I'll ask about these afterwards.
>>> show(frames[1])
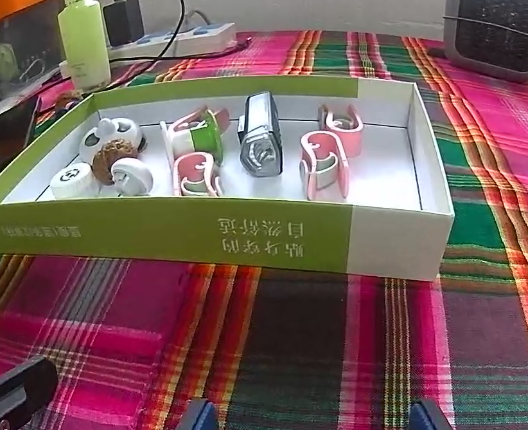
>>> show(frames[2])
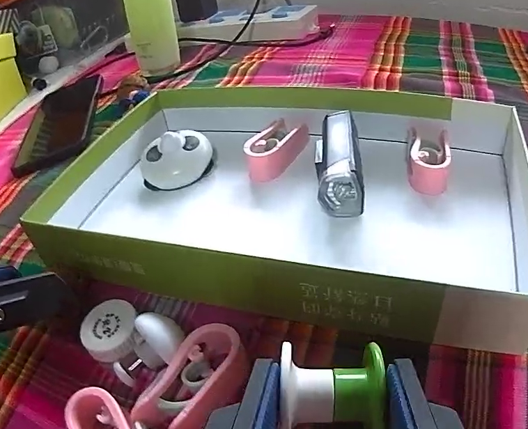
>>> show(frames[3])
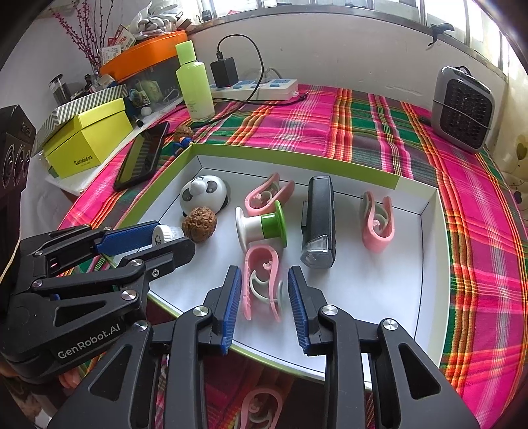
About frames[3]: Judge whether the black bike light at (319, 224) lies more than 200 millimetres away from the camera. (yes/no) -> No.
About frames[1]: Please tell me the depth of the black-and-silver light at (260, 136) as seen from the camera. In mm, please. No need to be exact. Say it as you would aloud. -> Two hundred four millimetres.
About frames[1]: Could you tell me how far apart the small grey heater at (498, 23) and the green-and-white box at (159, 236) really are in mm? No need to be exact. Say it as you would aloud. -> Four hundred ten millimetres.
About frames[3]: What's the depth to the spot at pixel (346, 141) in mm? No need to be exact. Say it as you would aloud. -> Two hundred seventeen millimetres.
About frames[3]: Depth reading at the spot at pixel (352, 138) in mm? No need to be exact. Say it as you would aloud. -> Two hundred twenty-one millimetres.
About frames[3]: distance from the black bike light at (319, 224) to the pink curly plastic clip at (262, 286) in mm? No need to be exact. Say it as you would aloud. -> Fifty-two millimetres.
